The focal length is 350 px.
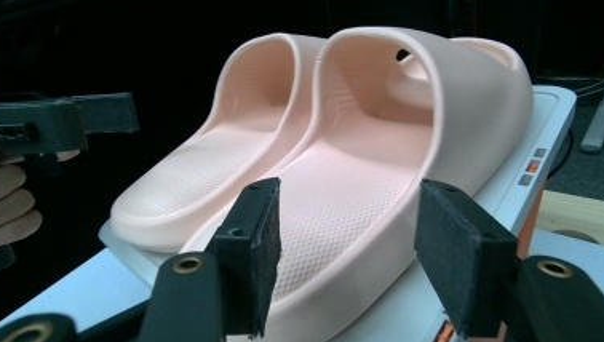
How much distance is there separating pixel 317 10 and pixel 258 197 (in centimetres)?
148.2

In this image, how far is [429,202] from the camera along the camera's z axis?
0.089 m

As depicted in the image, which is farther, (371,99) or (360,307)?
(371,99)

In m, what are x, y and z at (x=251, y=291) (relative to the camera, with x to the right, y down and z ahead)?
(-0.010, 0.025, 0.071)

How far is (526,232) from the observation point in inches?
7.17

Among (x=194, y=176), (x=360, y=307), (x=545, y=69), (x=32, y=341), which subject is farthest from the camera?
(x=545, y=69)

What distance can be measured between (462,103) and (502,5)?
1.603m

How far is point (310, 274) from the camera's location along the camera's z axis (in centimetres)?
12.5

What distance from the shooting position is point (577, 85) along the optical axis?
5.920 feet

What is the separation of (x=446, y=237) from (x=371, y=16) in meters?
1.520

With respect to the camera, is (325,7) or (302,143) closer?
(302,143)

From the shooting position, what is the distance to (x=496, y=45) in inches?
9.00

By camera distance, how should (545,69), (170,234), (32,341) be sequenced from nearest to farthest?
1. (32,341)
2. (170,234)
3. (545,69)

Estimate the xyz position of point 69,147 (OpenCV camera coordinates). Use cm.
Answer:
(-11.4, -1.1, 17.4)

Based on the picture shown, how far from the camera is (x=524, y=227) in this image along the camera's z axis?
17.8cm

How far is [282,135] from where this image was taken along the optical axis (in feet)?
0.728

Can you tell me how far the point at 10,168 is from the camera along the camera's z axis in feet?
0.723

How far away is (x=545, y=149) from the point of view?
0.602 feet

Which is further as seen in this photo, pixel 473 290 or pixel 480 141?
pixel 480 141

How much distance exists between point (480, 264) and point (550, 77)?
237.1cm

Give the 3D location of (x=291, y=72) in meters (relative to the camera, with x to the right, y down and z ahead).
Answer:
(-0.008, -0.080, 0.287)

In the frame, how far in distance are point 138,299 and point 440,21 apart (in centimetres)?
155.3

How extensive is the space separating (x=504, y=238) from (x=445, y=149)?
0.284ft
